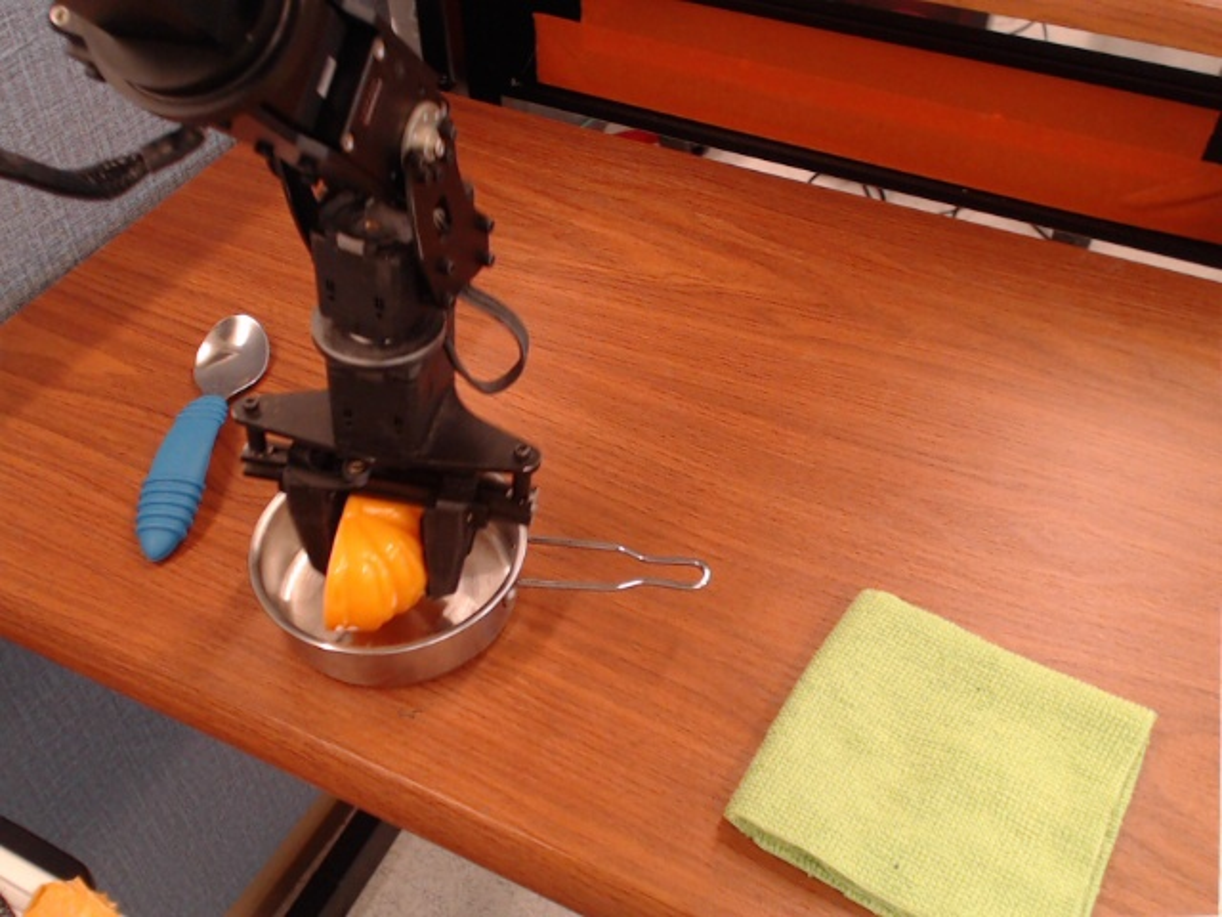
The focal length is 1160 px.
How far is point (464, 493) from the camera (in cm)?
38.2
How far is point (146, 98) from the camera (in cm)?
22.9
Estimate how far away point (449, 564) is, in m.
0.399
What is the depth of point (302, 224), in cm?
32.9
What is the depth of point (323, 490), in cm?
38.5
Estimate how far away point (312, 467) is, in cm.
38.5
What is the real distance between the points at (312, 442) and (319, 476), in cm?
1.7
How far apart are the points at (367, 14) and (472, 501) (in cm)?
16.5
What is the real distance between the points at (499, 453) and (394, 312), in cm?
6.7
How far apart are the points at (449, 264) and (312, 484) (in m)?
0.098
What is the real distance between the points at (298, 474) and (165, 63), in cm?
18.2
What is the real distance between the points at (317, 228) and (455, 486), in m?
0.100
